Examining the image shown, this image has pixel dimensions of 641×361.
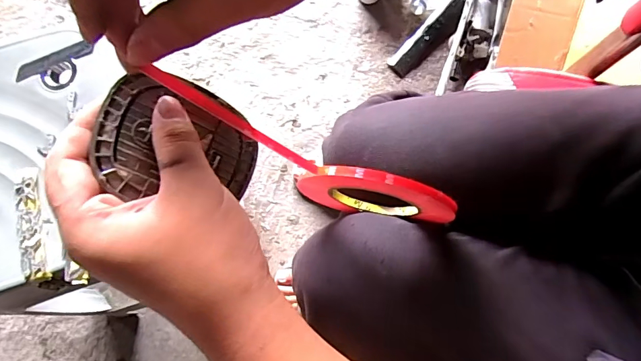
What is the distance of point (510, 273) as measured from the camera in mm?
340

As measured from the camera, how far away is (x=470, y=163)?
1.186ft

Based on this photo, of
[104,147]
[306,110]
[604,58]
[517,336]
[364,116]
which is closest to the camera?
[104,147]

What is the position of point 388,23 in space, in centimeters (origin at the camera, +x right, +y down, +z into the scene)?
(17.5, -40.7, 104.7)

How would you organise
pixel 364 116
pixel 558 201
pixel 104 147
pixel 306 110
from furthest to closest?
pixel 306 110, pixel 364 116, pixel 558 201, pixel 104 147

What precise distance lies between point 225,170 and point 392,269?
0.542ft

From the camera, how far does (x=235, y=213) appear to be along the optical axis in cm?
20.4

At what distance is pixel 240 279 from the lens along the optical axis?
7.48 inches

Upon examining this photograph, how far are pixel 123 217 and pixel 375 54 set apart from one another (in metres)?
0.947

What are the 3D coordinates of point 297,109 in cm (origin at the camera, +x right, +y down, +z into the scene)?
(-5.6, -17.7, 100.6)

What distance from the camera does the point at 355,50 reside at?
3.440ft

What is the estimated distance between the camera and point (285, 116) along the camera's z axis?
3.284 ft

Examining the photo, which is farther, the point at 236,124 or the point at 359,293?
the point at 359,293

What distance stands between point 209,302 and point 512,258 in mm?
275

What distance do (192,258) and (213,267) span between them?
10 millimetres

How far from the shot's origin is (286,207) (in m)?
0.942

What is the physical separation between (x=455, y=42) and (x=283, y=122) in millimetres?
453

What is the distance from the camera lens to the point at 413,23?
1.046 meters

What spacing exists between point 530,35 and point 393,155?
2.531 feet

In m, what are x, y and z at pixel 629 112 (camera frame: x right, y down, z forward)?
(0.271, -0.060, 0.356)

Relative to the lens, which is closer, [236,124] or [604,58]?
[236,124]

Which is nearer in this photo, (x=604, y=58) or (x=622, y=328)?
(x=622, y=328)

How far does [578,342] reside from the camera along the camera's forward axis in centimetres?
30.8
